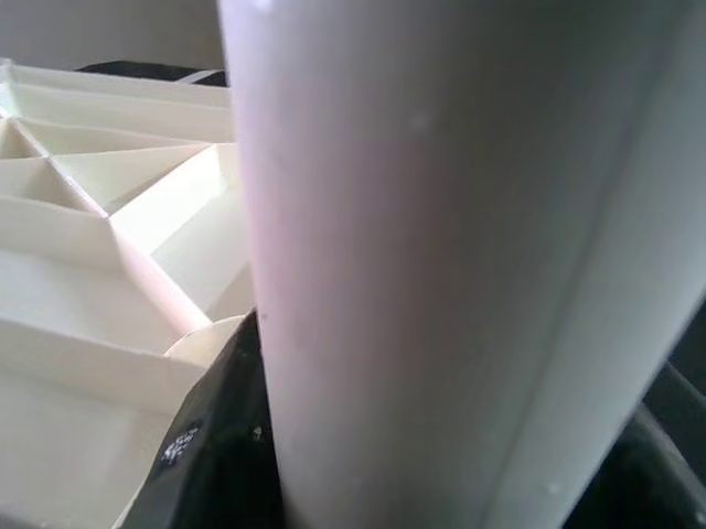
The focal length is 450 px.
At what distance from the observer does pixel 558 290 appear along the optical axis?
4.8cm

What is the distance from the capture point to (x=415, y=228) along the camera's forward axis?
46mm

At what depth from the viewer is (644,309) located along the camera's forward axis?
52 millimetres

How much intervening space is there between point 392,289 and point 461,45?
2.5cm

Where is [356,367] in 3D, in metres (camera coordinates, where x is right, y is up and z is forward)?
(0.001, -0.013, 0.055)

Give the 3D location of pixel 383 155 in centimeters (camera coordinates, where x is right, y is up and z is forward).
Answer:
(0.3, 1.0, 4.4)

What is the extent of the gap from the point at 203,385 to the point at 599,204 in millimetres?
57

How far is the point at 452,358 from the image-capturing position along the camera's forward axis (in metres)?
0.05

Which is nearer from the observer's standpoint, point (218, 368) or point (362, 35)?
point (362, 35)

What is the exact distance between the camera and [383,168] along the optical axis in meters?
0.04

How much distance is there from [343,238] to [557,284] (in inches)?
0.93

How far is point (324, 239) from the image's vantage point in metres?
0.05

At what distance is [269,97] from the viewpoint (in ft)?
0.15

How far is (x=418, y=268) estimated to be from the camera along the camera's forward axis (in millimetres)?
48

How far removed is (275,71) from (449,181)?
0.02 m

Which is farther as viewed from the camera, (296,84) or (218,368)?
(218,368)

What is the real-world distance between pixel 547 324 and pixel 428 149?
2.4 centimetres

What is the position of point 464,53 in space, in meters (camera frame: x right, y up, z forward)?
(0.010, 0.018, 0.038)

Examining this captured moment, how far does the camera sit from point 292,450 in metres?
0.06

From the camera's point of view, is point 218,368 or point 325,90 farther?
point 218,368
